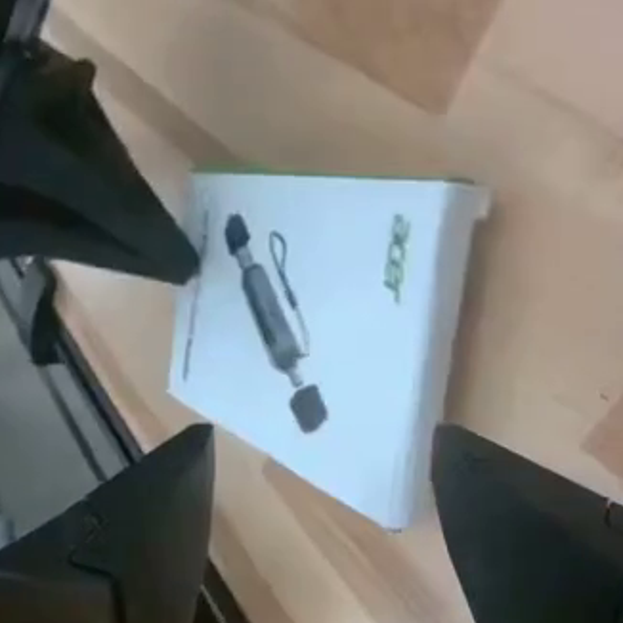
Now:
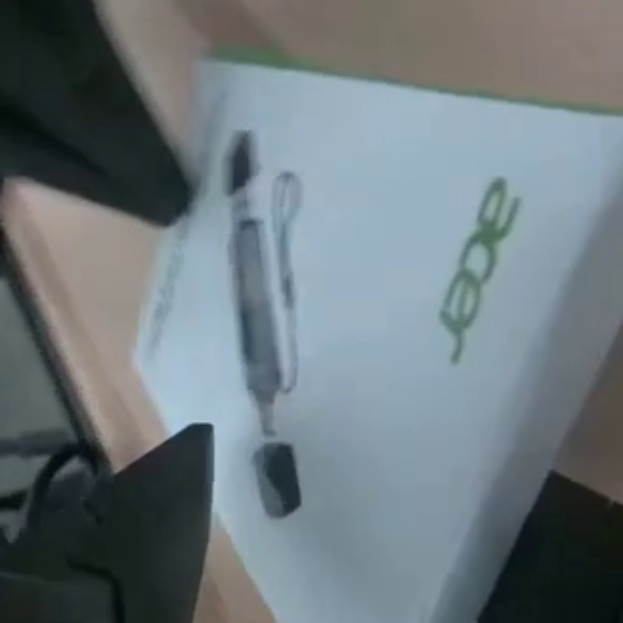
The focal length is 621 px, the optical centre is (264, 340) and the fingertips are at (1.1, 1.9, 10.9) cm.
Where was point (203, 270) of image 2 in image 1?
[217, 307]
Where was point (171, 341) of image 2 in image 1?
[199, 362]
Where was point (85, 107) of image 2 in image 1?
[118, 208]
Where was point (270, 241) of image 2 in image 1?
[270, 275]
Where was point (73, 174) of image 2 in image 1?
[119, 257]
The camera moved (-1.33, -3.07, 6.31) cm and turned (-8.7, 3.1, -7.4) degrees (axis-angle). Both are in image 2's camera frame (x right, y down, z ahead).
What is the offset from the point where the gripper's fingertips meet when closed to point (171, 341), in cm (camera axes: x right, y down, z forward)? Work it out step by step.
In image 1: (199, 362)
Lens distortion: small
Without the rotation = (199, 362) rotated by (8.7, -3.1, 7.4) degrees = (168, 257)
Disparity in y = 257 − 341 = -84 px
Pixels from centre = 257 − 340 = -83 px
Depth = (focal length × move down − pixels from centre × move ahead) / disparity = (621 × (-3.07) − (-83) × 6.31) / (-84) = (-1906.47 − (-523.73)) / (-84) = -1382.74 / (-84) = 16.5 cm
Right of the camera = (x − centre x) × depth / focal length = (171 − 264) × 16.5 / 621 = -2.5 cm
Down from the camera = (y − centre y) × depth / focal length = (341 − 340) × 16.5 / 621 = 0.0 cm
Offset = (right, down, depth) − fingertips = (-2.5, 0.0, 16.5) − (1.1, 1.9, 10.9) = (-3.6, -1.9, 5.6) cm
Between the fingers? no
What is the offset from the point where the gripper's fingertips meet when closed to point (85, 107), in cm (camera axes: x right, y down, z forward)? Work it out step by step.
In image 1: (118, 208)
Lens distortion: small, but the parallax is too slight for a reliable depth
Estimated depth ≈ 13.7 cm
Right of the camera = (x − centre x) × depth / focal length = (85 − 264) × 13.7 / 621 = -3.9 cm
Down from the camera = (y − centre y) × depth / focal length = (107 − 340) × 13.7 / 621 = -5.1 cm
Offset = (right, down, depth) − fingertips = (-3.9, -5.1, 13.7) − (1.1, 1.9, 10.9) = (-5.0, -7.0, 2.8) cm
Between the fingers? no
